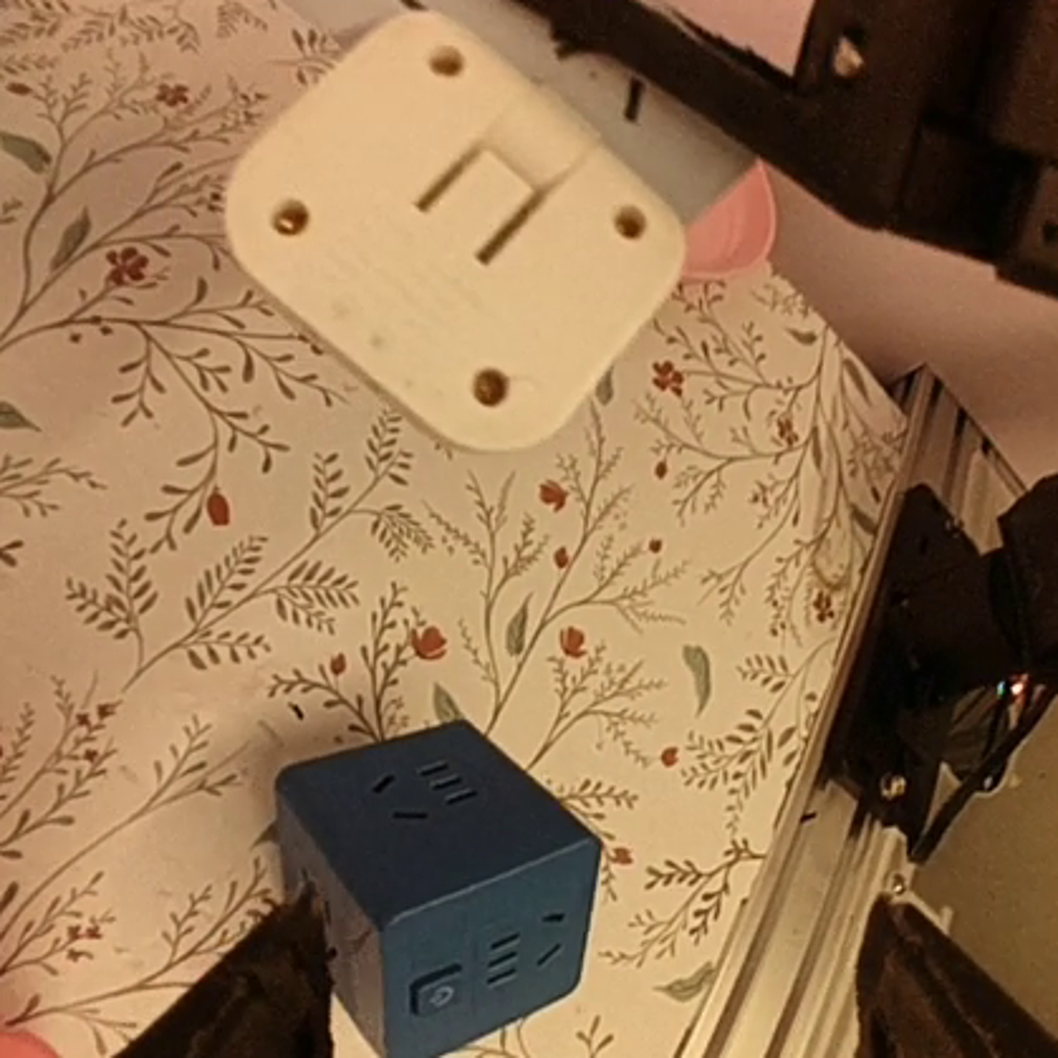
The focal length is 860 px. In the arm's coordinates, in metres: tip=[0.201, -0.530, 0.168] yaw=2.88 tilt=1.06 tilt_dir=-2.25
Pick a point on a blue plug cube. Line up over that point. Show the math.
Blue plug cube: pixel (453, 874)
Where the gripper would land: (261, 922)
Error right in the image ~ 0.021 m
Error up in the image ~ 0.014 m
Image right, in the arm's axes = (cos(yaw), sin(yaw)) = (cos(2.88), sin(2.88)) = (-0.966, 0.259)
Image up, in the arm's axes = (-sin(yaw), cos(yaw)) = (-0.259, -0.966)
Move = error right * image right + error up * image up = 0.021 * (-0.966, 0.259) + 0.014 * (-0.259, -0.966) = (-0.024, -0.008) m
New position = tip + move = (0.201, -0.530) + (-0.024, -0.008) = (0.177, -0.538) m
Distance to move = sqrt((-0.024)**2 + (-0.008)**2) = 0.025 m
Lined up before moving (within 0.02 m)? 0.025 >= 0.02, so no
